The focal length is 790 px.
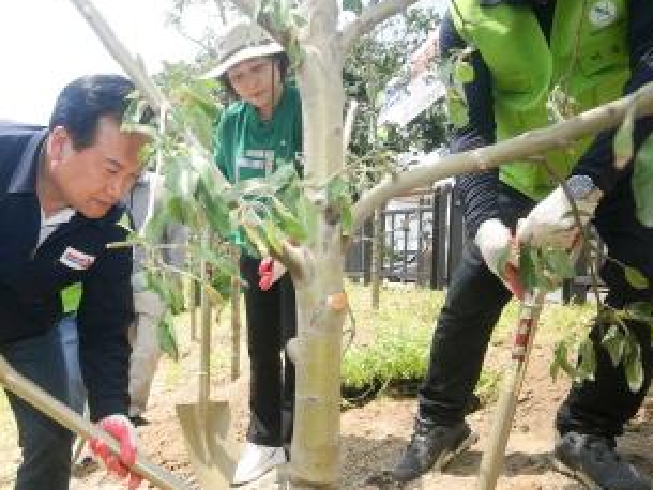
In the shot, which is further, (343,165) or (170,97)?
(343,165)

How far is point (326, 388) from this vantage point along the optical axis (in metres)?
1.47

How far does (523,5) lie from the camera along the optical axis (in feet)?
8.37

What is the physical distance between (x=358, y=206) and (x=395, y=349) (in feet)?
8.81

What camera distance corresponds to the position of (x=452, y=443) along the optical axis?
9.29 ft

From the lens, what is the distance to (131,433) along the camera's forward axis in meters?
2.13

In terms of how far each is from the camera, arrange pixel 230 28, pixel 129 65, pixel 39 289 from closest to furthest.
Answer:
1. pixel 129 65
2. pixel 39 289
3. pixel 230 28

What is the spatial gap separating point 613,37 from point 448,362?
1.13 meters

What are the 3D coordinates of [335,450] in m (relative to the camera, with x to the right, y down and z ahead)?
(0.01, 0.38, 1.47)

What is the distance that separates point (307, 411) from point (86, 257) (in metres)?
1.23

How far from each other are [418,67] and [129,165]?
2.54m

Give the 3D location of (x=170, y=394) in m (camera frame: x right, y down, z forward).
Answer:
(-1.08, 1.04, 5.37)

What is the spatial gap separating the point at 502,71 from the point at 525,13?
0.59ft

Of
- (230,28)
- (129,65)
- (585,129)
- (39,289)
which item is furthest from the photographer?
(230,28)

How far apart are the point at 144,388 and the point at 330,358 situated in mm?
3317

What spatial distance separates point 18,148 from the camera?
2350mm

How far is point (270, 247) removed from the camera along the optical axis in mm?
1286

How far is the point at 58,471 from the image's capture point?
2357 mm

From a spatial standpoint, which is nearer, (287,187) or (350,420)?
(287,187)

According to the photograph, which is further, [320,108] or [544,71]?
[544,71]

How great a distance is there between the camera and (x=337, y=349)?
4.82 feet

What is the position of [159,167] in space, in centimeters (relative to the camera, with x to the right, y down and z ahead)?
(-24, -11, 110)

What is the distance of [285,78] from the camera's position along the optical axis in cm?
326
